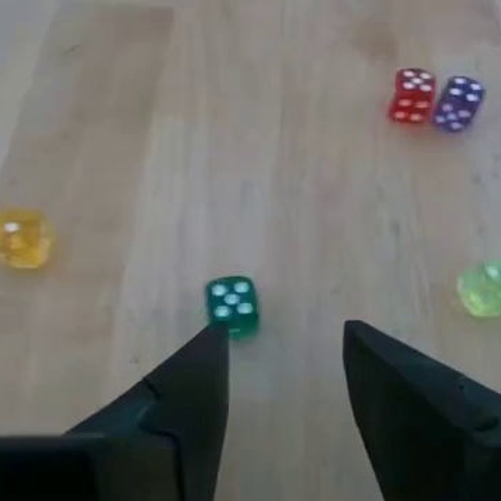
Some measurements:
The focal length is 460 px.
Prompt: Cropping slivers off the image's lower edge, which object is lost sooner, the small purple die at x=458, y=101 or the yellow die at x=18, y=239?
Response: the yellow die

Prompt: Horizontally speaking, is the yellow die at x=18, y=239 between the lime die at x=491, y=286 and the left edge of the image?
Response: yes

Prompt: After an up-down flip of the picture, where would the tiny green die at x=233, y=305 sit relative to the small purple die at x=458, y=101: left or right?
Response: left

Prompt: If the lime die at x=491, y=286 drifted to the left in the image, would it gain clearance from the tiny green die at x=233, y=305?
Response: no

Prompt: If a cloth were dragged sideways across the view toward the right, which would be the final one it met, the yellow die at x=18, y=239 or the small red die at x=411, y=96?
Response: the small red die

